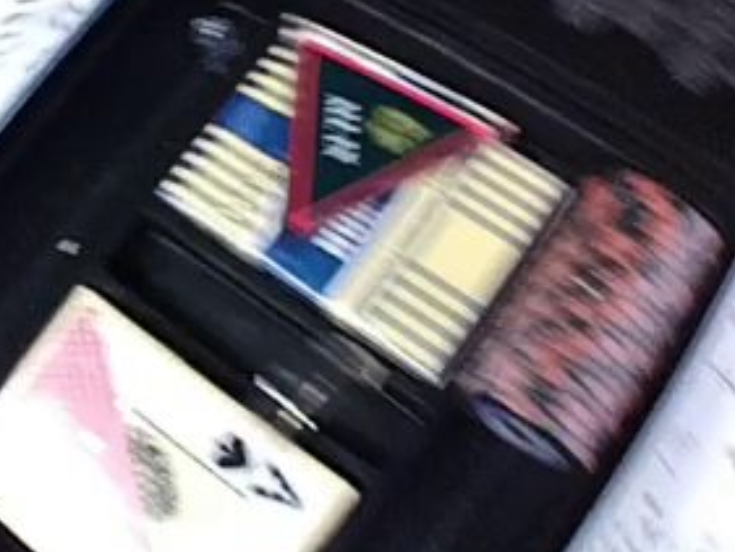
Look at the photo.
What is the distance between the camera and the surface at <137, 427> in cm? 22.0
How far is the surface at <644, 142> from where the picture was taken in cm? 22.3
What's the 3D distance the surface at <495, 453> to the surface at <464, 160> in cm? 7.8
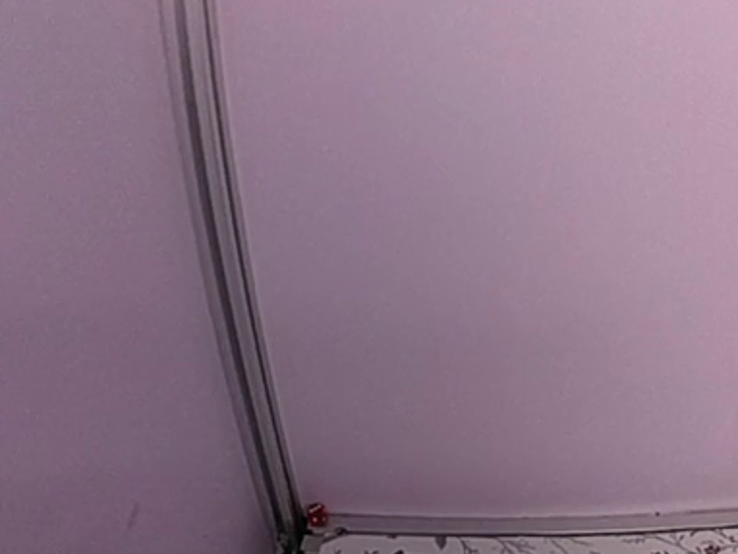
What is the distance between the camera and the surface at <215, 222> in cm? 51.1
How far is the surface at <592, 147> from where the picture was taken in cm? 45.8
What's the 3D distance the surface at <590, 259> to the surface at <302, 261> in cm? 22.9
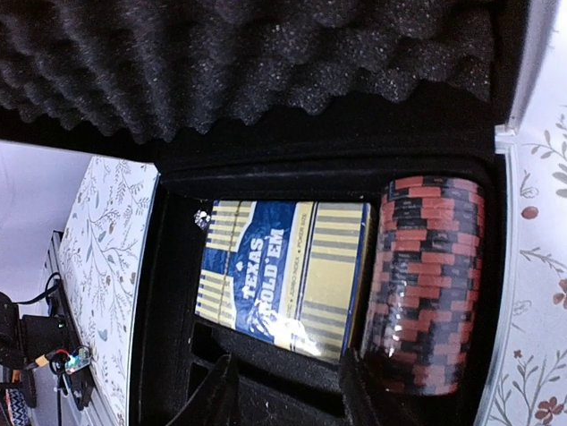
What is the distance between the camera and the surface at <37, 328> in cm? 27.2
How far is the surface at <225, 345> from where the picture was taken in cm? 16.6
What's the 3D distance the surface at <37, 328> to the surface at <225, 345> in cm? 29.7
